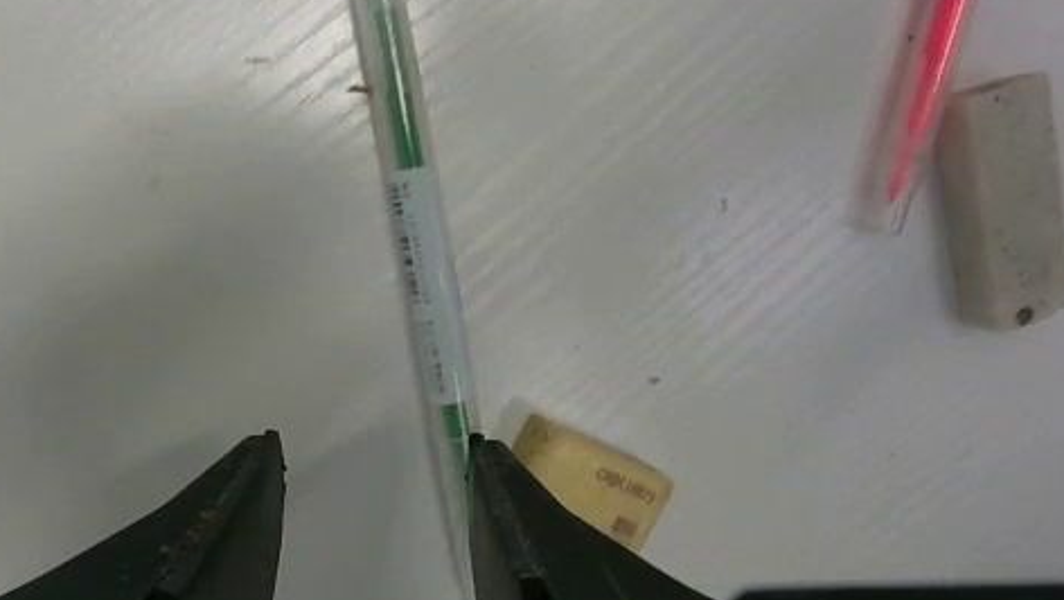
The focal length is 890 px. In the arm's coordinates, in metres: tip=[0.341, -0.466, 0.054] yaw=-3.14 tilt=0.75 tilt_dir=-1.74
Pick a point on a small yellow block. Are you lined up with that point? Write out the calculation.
Small yellow block: at (596, 481)
Going straight down, the gripper lands at: (349, 411)
Offset right in the picture ≈ 0.051 m
Offset up in the picture ≈ -0.014 m
Picture right, in the arm's axes = (cos(yaw), sin(yaw)) = (cos(-3.14), sin(-3.14)) = (-1.000, -0.002)
Picture up, in the arm's axes = (-sin(yaw), cos(yaw)) = (0.002, -1.000)
Move = offset right × picture right + offset up × picture up = 0.051 × (-1.000, -0.002) + (-0.014) × (0.002, -1.000) = (-0.051, 0.014) m
Goal = tip + move = (0.341, -0.466) + (-0.051, 0.014) = (0.290, -0.452) m
Distance to move = √((-0.051)² + 0.014²) = 0.053 m
Lined up (within 0.02 m)? 0.053 ≥ 0.02, so no
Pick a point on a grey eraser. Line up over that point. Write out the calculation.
Grey eraser: at (1002, 199)
Going straight down, the gripper lands at: (349, 411)
Offset right in the picture ≈ 0.142 m
Offset up in the picture ≈ 0.045 m
Picture right, in the arm's axes = (cos(yaw), sin(yaw)) = (cos(-3.14), sin(-3.14)) = (-1.000, -0.002)
Picture up, in the arm's axes = (-sin(yaw), cos(yaw)) = (0.002, -1.000)
Move = offset right × picture right + offset up × picture up = 0.142 × (-1.000, -0.002) + 0.045 × (0.002, -1.000) = (-0.142, -0.045) m
Goal = tip + move = (0.341, -0.466) + (-0.142, -0.045) = (0.199, -0.511) m
Distance to move = √((-0.142)² + (-0.045)²) = 0.149 m
Lined up before the move (within 0.02 m)? 0.149 ≥ 0.02, so no
